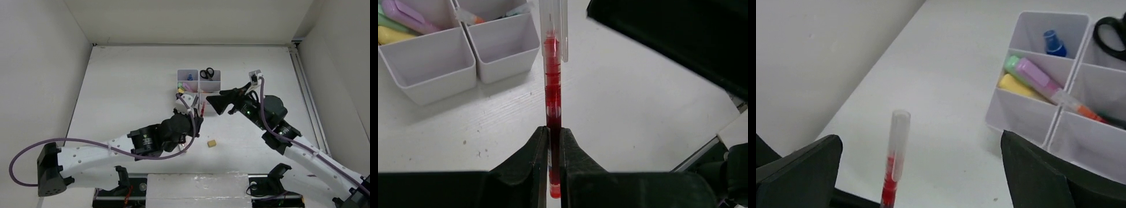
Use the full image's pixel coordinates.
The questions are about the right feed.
In this image, the depth of the pen @ 887,183 is roughly 184 mm.
distance from the pen @ 887,183 to the organiser @ 1027,125 is roughly 281 mm
A gripper closing on the blue-capped tube @ 1051,42 needs an opening of about 21 mm.
Of the two, the organiser @ 1027,125 and the blue-capped tube @ 1051,42, the farther is the organiser.
